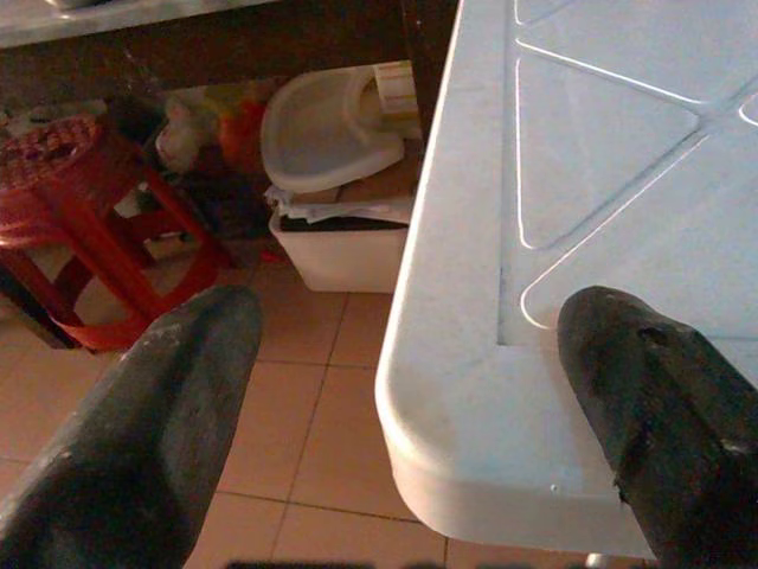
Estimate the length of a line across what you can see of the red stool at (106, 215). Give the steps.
Actual size ≈ 32.8 cm
Edges: (26, 286), (154, 173)
Size in pixels = √((154 - 26)² + (286 - 173)²) = 171 px
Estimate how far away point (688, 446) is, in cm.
6.3
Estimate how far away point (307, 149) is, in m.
0.913
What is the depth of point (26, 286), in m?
0.918
